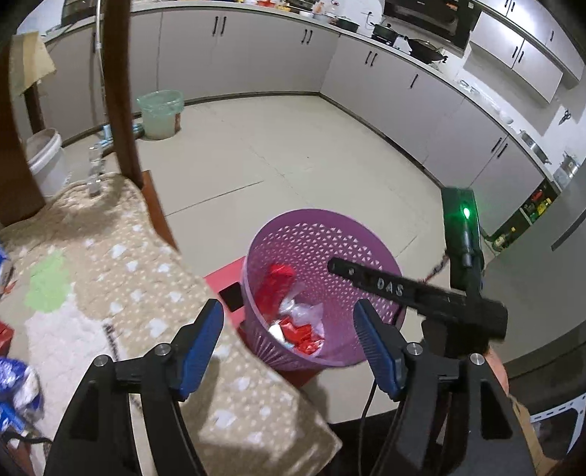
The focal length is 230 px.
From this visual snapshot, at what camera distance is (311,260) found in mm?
406

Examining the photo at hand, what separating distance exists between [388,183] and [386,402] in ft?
3.847

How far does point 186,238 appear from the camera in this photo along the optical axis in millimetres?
723

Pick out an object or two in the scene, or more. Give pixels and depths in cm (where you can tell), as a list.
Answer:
- spotted beige cushion (122, 263): 18.4 cm
- red mat (223, 278): 49.2 cm
- white bucket (47, 158)
- green bin (161, 113): 87.0 cm
- red box (278, 290): 36.6 cm
- purple perforated basket (320, 232): 35.9 cm

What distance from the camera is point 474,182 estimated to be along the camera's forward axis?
4.212ft

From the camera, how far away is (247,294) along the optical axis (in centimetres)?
21.9

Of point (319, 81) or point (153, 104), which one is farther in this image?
point (319, 81)

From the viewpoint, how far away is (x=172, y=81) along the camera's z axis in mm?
1054

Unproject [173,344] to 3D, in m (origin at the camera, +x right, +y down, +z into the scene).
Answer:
(-0.046, 0.041, 0.074)

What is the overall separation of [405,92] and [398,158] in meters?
0.552

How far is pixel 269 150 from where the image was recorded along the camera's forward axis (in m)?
1.152

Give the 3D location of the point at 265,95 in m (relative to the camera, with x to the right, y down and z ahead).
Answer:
(-0.224, -1.185, 1.649)

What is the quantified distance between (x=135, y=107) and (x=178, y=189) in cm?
82.6

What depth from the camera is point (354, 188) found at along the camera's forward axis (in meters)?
1.159

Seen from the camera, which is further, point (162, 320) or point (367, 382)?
point (367, 382)

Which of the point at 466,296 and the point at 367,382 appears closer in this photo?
the point at 466,296

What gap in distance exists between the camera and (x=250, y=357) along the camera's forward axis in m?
0.168

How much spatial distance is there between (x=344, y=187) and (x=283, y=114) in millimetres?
791
